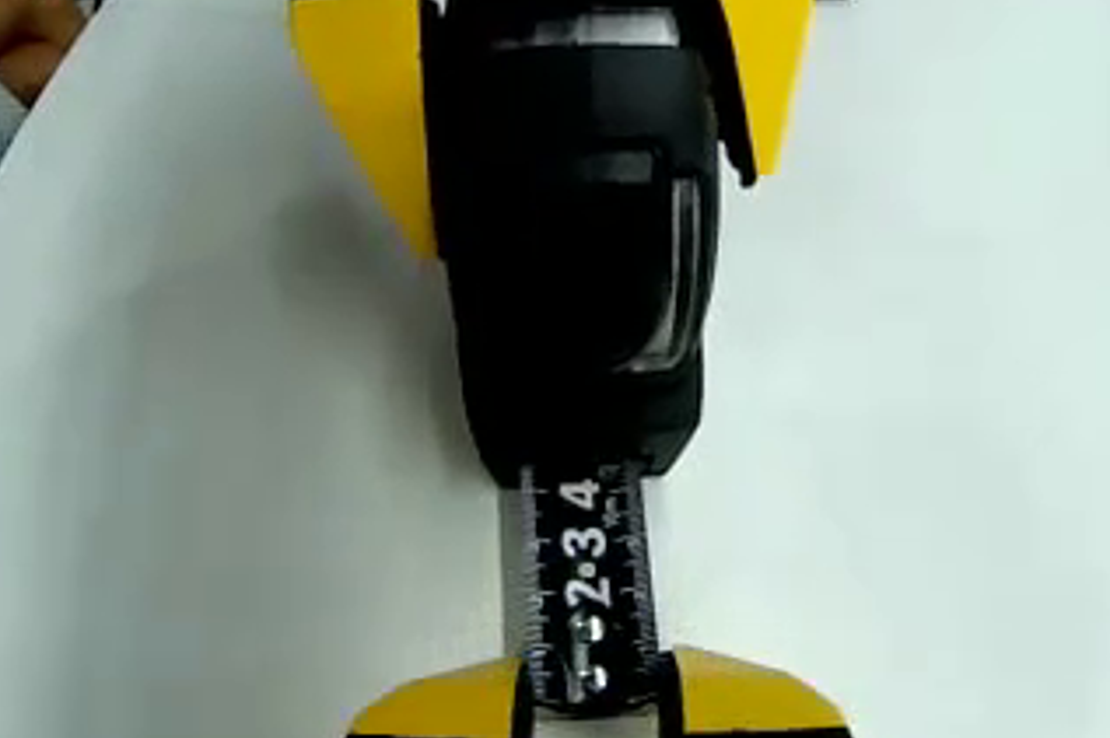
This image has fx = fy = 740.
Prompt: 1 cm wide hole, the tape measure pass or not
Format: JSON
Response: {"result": false}

